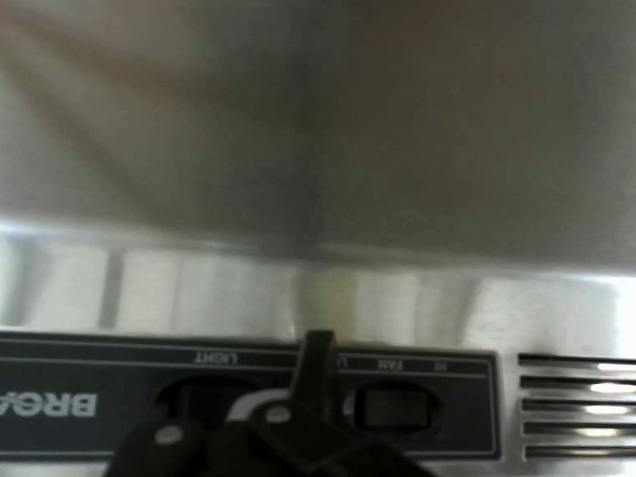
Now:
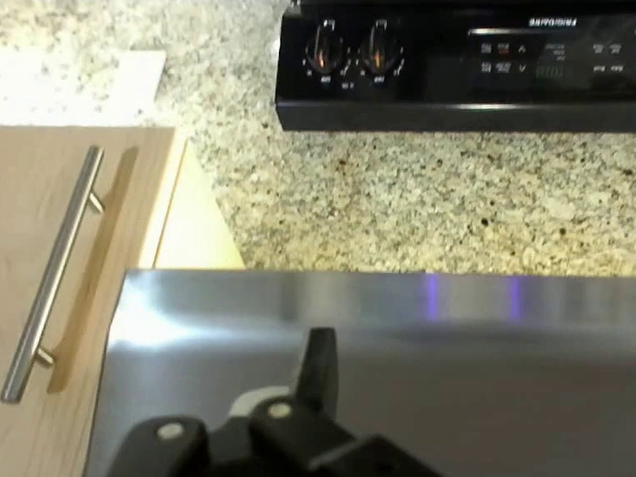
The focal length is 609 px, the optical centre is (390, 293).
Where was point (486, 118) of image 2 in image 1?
out of view
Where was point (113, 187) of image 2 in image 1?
out of view
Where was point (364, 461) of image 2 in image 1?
on the gripper
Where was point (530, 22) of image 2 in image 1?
out of view
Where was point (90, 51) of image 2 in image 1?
out of view
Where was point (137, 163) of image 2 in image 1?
out of view
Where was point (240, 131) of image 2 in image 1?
out of view
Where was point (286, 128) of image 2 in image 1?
out of view
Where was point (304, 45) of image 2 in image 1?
out of view
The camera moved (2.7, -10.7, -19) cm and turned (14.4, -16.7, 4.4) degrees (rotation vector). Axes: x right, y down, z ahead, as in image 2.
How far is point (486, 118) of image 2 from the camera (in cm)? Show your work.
In image 1: out of view, so can't triangulate
Depth by eye ≈ 85.7 cm
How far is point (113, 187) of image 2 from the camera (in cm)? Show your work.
In image 1: out of view, so can't triangulate
Depth by eye ≈ 49.3 cm
